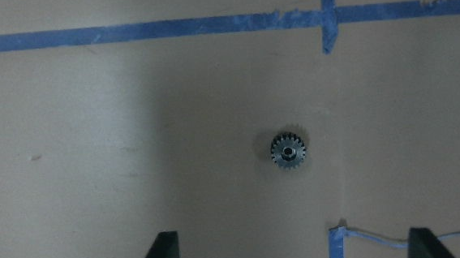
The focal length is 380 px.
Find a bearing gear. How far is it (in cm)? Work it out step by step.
Location: (287, 146)
Opposite edges: (288, 132), (288, 168)
Size in the image = 168 - 132 = 36 px
Physical size ~ 2.2 cm
Distance = focal length * physical size / size in the image = 380 * 2.2 / 36 = 23.2 cm
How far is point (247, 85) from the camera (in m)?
0.233
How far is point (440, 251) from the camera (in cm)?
12.4
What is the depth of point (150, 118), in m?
0.236
